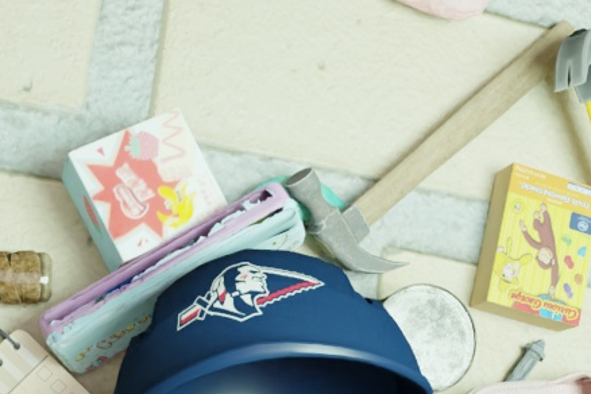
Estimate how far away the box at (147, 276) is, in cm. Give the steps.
Edges: (51, 350), (297, 204)
True span ~ 22.0 cm
Apparent span = sqrt((297 - 51)**2 + (350 - 204)**2) = 286 px
Focal length ~ 1240 px
Distance from the camera = focal length * true span / apparent span = 1240 * 22.0 / 286 = 95.4 cm
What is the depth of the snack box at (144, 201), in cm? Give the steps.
Edges: (81, 218), (203, 154)
True span ~ 10.7 cm
Apparent span = sqrt((203 - 81)**2 + (218 - 154)**2) = 138 px
Distance from the camera = focal length * true span / apparent span = 1240 * 10.7 / 138 = 96.1 cm
